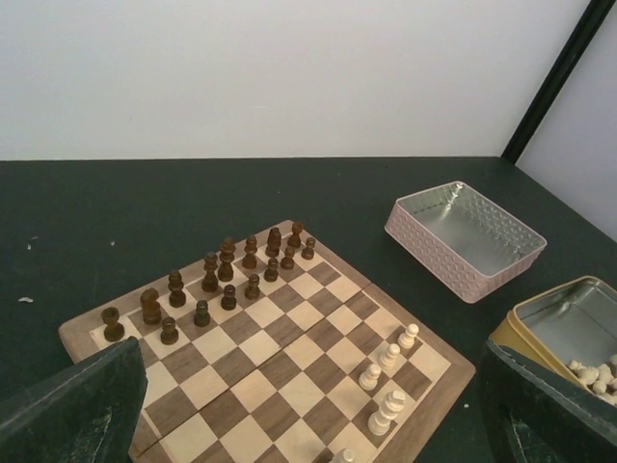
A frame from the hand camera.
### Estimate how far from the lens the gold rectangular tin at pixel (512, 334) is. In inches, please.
16.2 in

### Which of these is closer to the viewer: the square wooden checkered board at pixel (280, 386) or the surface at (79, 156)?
the square wooden checkered board at pixel (280, 386)

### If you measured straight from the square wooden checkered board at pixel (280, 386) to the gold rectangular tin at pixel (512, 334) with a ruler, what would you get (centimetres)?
26.1 cm

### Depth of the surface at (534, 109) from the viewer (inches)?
33.2 in

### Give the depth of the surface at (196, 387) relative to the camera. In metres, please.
0.316 m

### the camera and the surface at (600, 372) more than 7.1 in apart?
yes

